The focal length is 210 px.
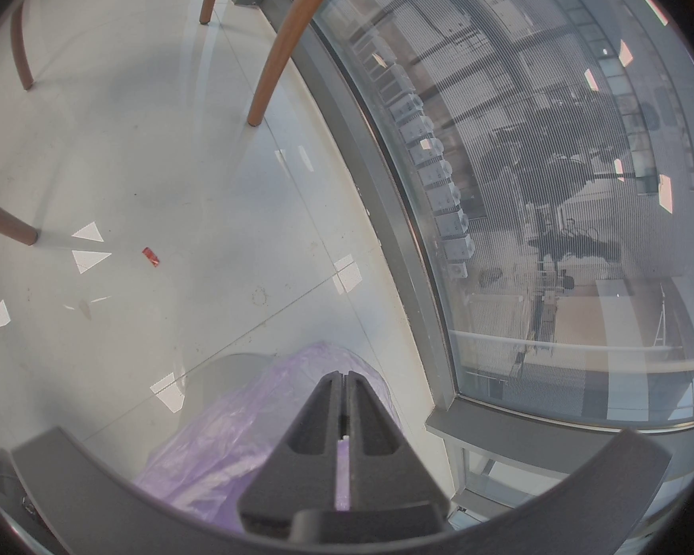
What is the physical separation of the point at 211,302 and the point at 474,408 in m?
0.814

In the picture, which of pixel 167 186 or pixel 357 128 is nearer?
pixel 167 186

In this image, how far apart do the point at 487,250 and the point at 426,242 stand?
0.152 m

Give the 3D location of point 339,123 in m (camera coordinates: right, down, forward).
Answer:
(-0.014, -0.323, 0.371)

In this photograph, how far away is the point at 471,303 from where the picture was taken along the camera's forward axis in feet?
1.628

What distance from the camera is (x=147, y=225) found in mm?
211

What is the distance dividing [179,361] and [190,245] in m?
0.172

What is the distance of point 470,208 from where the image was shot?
1.371 feet

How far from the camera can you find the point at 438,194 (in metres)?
0.420

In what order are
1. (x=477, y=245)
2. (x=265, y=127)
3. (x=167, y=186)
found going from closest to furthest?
(x=167, y=186) < (x=265, y=127) < (x=477, y=245)

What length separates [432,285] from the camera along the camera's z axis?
1.725 feet

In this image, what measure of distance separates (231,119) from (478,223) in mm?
551

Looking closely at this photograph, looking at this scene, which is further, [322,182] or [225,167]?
[322,182]

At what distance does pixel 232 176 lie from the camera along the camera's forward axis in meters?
0.283

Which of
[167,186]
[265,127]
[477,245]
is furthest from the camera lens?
[477,245]

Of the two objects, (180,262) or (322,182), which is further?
(322,182)

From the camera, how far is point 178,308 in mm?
241

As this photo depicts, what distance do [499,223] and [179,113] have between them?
668mm

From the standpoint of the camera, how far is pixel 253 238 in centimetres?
30.9

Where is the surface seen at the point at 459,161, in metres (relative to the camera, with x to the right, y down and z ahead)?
(0.251, -0.254, 0.389)

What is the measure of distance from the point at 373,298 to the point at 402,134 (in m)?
0.371

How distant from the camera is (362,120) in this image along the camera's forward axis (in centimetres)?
38.8

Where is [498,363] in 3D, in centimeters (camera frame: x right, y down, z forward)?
(43.2, 24.7, 49.2)
